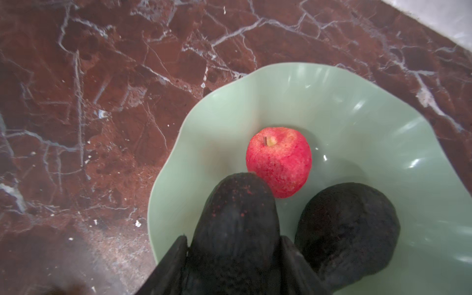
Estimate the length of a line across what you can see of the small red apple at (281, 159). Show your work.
Real size ~ 5.6 cm
Endpoints: (256, 134), (305, 182)
Apparent size = sqrt((305 - 256)**2 + (182 - 134)**2) = 69 px
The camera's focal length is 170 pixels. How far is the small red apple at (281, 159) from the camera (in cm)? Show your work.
Distance = focal length * real size / apparent size = 170 * 5.6 / 69 = 13.8 cm
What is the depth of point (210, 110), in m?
0.136
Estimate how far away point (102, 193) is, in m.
0.174
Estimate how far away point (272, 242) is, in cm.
8.0
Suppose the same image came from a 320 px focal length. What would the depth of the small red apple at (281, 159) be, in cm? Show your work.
Distance = focal length * real size / apparent size = 320 * 5.6 / 69 = 26.0 cm
